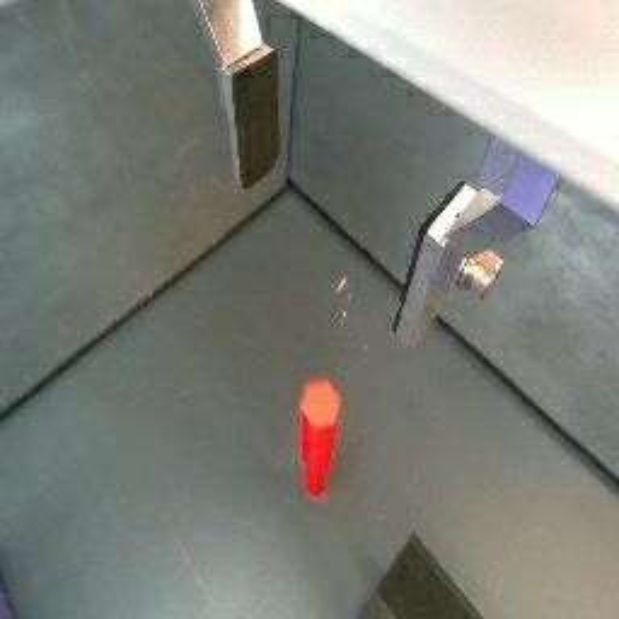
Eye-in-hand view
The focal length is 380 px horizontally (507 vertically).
Determine whether the surface at 18,32 is located at a distance greater than 50 cm from the camera. Yes or no? No
What's the distance to the surface at 187,434 from the camera position, in cm? Round it. Leave out the unit. 30
Estimate the camera's range to the surface at 342,93. [cm] Round it. Leave out the unit. 38
What depth would a depth sensor at the camera report for the surface at 216,250, in cm? Round it. Leave out the unit. 40
What distance is there between the surface at 216,250 and the surface at 211,155, in cm? Round it. Leave out the unit. 7
Given the surface at 18,366 and the surface at 211,155, return the one farther from the camera. surface at 211,155
